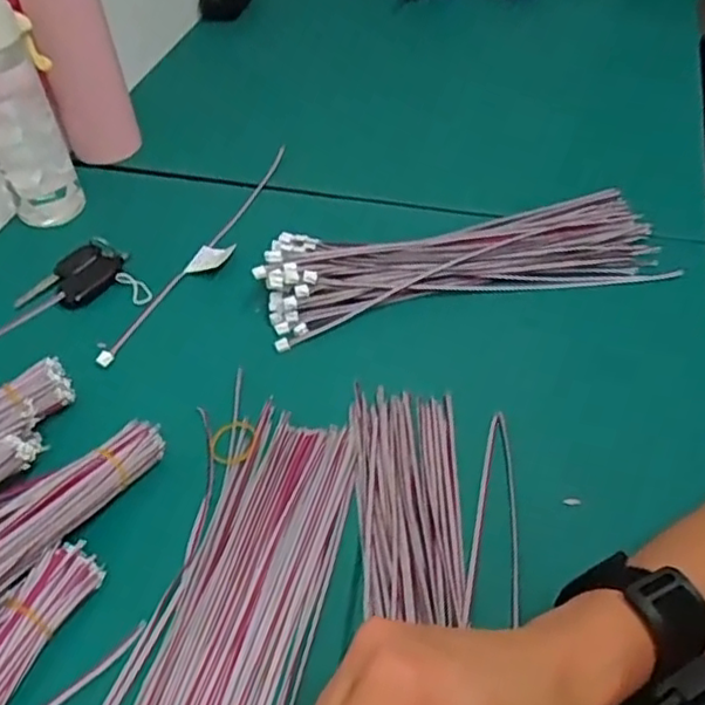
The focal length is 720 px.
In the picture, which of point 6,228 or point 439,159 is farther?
point 439,159

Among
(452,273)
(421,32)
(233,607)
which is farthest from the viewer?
(421,32)

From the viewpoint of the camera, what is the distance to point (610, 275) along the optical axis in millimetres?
560

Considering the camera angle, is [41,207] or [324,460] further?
[41,207]

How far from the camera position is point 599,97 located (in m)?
1.13

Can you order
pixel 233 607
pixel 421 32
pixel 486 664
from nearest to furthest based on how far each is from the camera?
1. pixel 486 664
2. pixel 233 607
3. pixel 421 32

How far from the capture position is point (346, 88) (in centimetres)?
120.6

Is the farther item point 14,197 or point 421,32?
point 421,32

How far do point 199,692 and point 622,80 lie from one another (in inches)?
41.11

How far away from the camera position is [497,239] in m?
0.58

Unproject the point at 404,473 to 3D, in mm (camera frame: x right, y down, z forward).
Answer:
(32, 76, 451)

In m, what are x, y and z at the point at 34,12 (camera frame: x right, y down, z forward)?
(-0.266, -0.285, 0.606)

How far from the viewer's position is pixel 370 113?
4.209ft

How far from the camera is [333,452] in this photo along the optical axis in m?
0.46

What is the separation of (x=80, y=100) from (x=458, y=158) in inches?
35.64

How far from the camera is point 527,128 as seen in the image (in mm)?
1258

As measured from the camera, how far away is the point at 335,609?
40.3 centimetres

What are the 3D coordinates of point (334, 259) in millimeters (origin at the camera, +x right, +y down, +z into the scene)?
(-14, -71, 548)

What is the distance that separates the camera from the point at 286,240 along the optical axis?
1.802 feet

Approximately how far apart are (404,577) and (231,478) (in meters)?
0.13

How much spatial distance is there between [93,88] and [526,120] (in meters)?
0.80

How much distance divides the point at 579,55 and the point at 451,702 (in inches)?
39.23

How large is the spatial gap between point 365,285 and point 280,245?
71 millimetres
